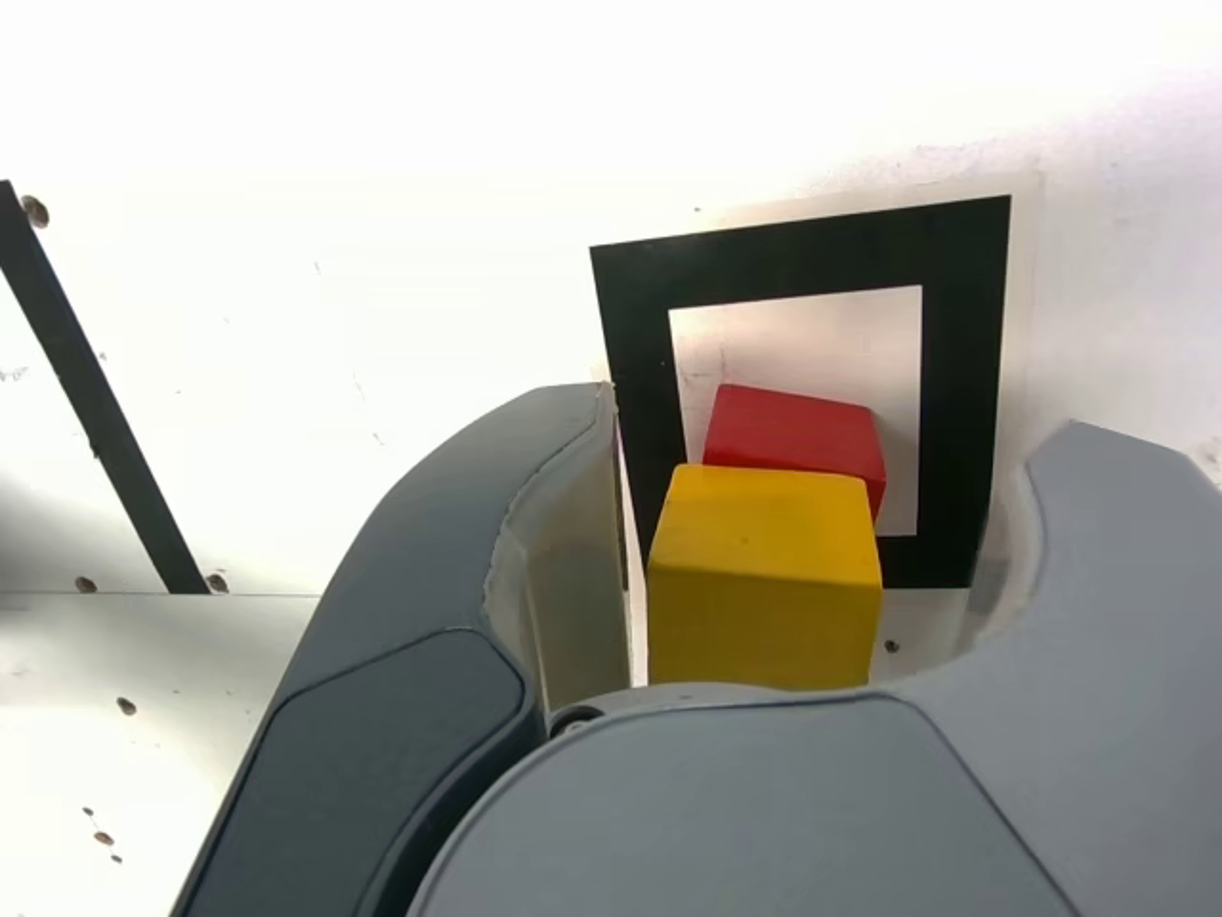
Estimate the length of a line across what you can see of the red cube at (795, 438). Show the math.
Actual size ≈ 4.2 cm
Edge pixels: (712, 412), (885, 467)
Size in pixels = √((885 − 712)² + (467 − 412)²) = 182 px
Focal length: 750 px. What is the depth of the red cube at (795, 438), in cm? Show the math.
Distance from the camera = focal length × actual size ÷ size in pixels = 750 × 4.2 ÷ 182 = 17.3 cm
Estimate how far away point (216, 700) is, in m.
0.310
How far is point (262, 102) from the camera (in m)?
0.191
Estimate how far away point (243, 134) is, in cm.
19.6
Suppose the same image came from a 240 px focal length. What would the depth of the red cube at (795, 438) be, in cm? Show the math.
Distance from the camera = focal length × actual size ÷ size in pixels = 240 × 4.2 ÷ 182 = 5.5 cm
